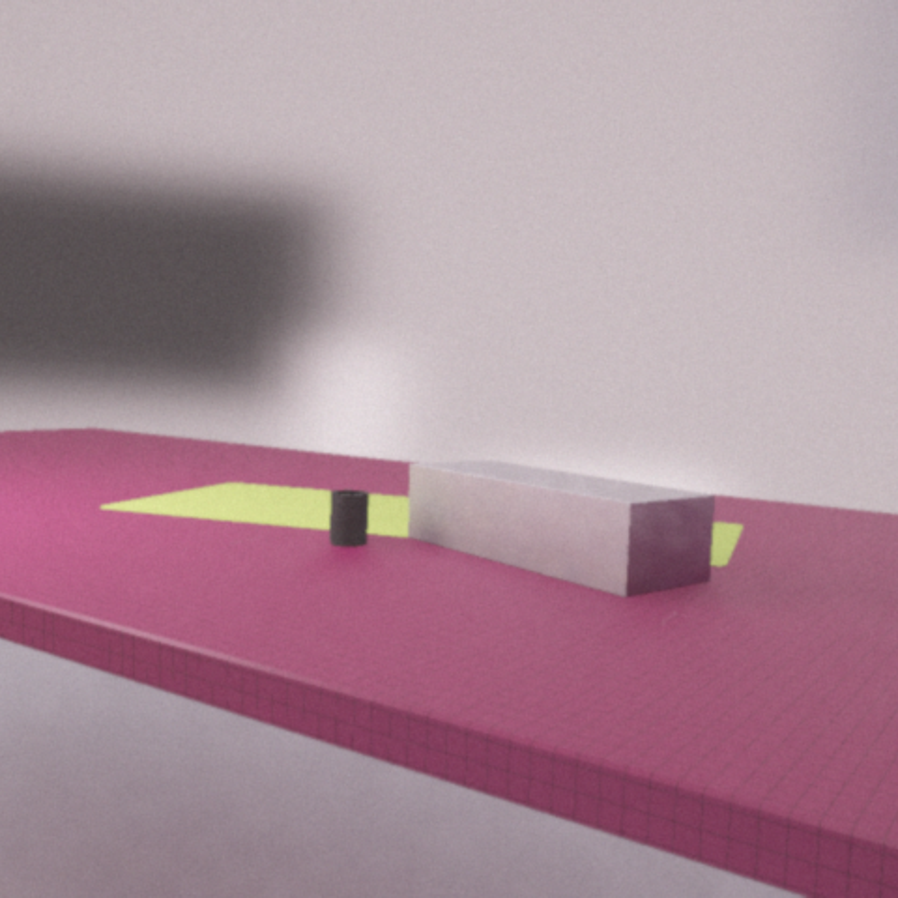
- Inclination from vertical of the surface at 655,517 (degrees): 0
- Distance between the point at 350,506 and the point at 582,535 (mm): 212
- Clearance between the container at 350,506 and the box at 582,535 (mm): 42
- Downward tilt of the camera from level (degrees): 5
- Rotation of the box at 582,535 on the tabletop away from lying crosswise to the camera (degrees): 53
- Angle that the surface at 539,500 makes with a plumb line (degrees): 0
